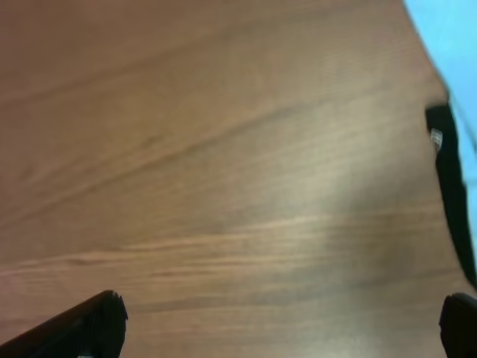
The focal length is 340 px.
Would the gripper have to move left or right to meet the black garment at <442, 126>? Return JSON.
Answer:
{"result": "right"}
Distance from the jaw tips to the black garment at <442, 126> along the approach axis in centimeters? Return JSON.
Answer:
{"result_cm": 23.8}
